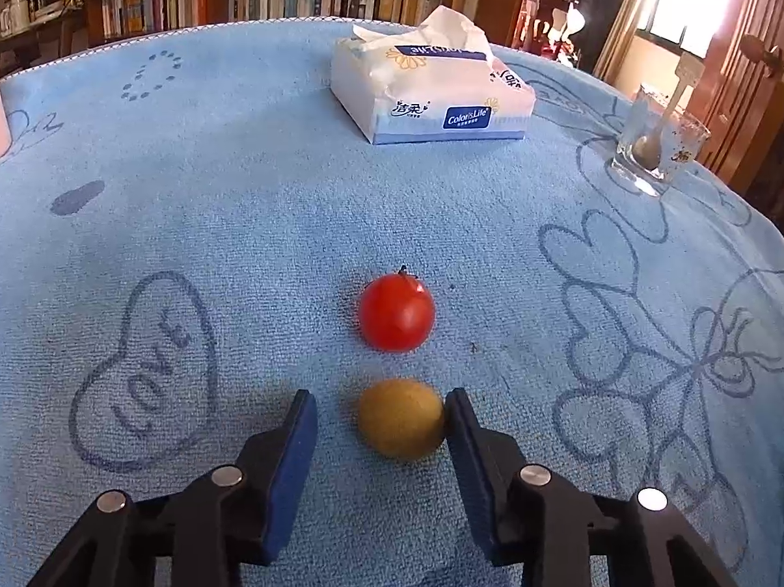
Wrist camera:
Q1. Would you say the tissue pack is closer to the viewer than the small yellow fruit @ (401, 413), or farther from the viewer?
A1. farther

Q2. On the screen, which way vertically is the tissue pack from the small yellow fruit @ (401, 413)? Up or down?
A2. up

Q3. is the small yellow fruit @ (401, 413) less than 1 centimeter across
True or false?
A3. False

